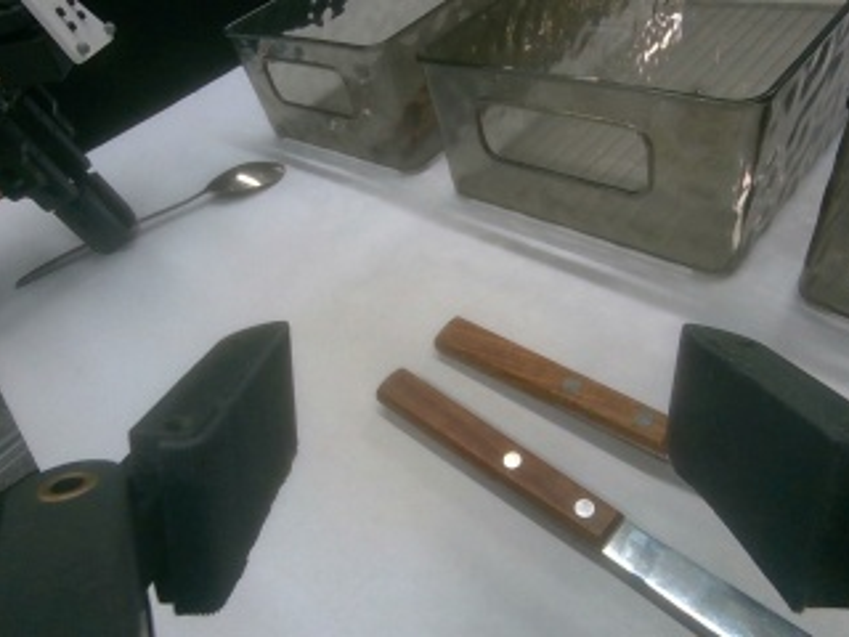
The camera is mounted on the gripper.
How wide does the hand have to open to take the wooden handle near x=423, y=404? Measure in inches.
0.6 inches
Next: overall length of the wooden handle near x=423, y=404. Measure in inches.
3.8 inches
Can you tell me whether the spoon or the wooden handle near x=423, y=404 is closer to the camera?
the wooden handle
